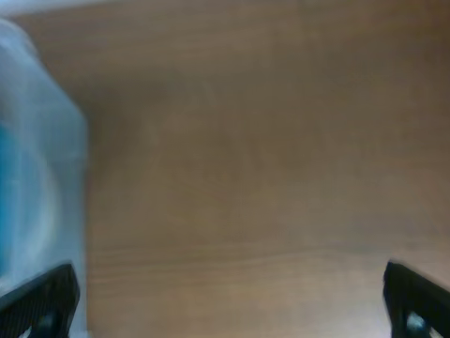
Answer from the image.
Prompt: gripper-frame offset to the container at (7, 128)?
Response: Left 9.1 inches / down 0.9 inches / forward 9.2 inches.

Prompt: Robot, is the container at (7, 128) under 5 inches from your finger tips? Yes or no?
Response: No.

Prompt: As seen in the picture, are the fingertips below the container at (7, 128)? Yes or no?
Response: Yes.

